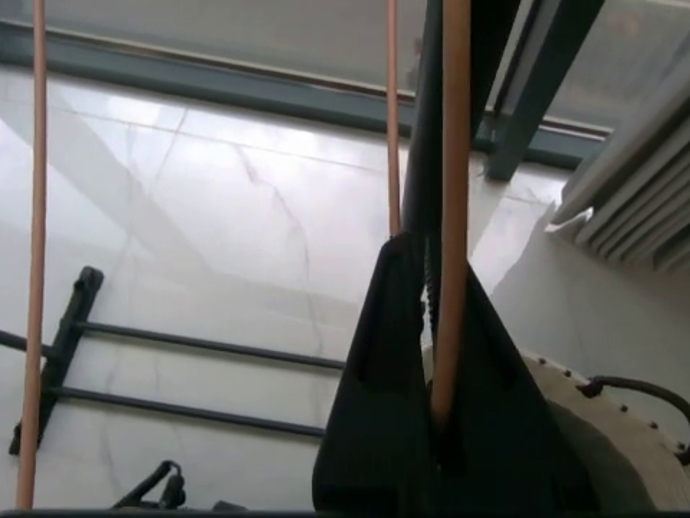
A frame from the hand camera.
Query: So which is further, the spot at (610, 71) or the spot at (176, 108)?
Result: The spot at (176, 108).
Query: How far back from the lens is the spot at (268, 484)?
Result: 38.6 inches.
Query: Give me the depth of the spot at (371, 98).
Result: 48.9 inches.
